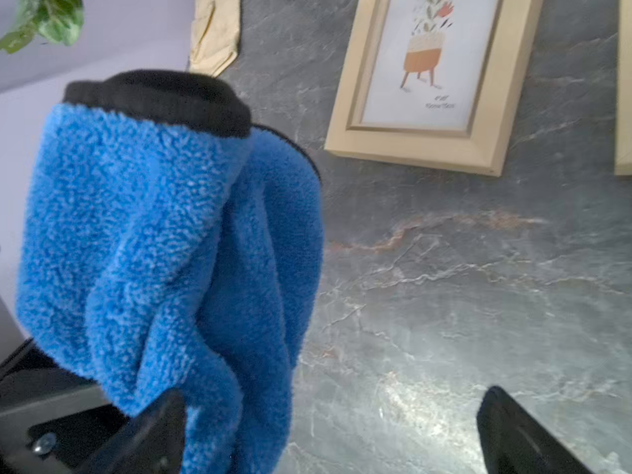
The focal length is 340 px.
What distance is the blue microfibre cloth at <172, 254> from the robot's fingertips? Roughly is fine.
~0.06 m
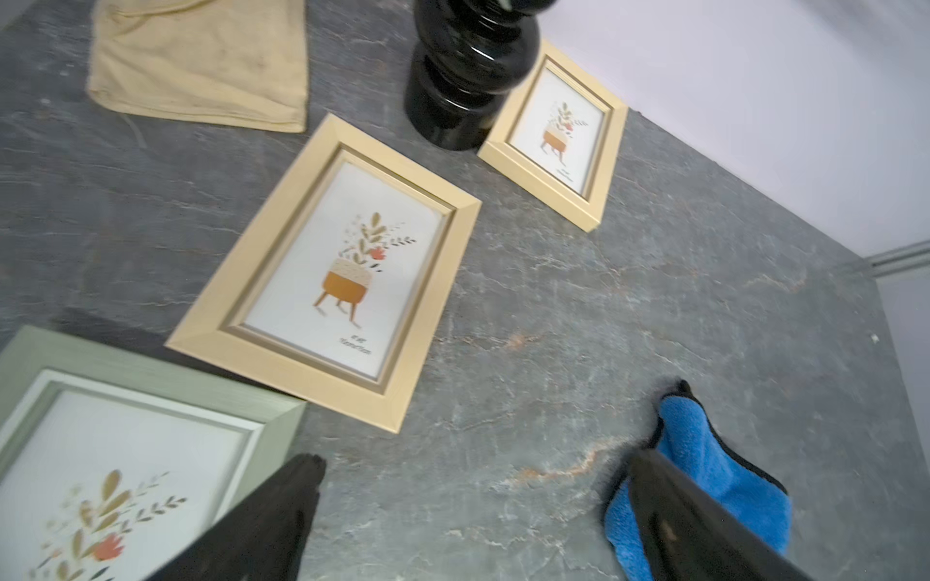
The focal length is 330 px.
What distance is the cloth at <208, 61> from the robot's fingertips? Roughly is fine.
~0.33 m
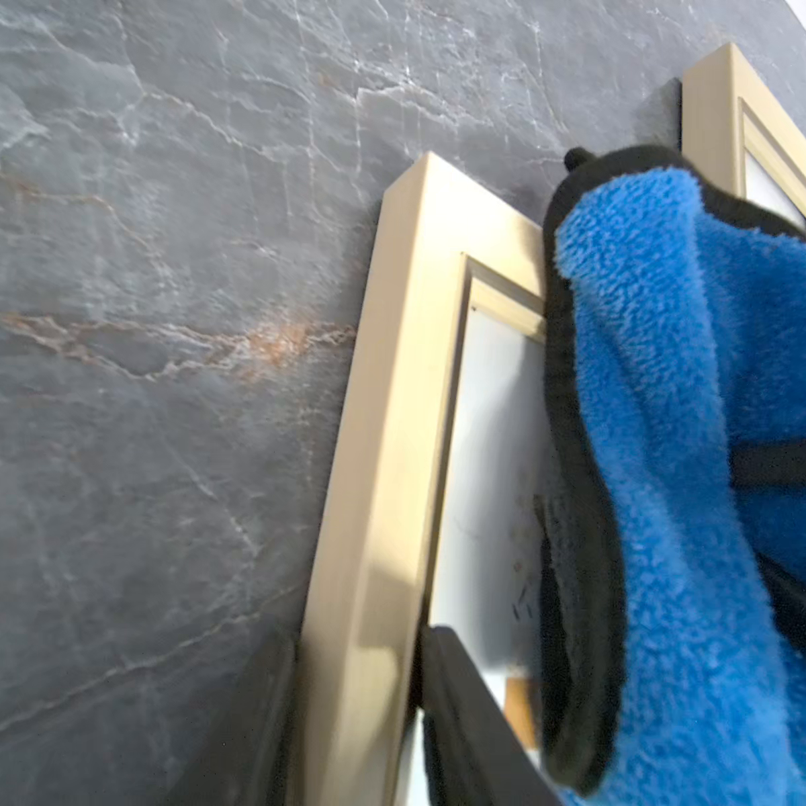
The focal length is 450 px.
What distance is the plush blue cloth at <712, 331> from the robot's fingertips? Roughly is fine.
~0.11 m
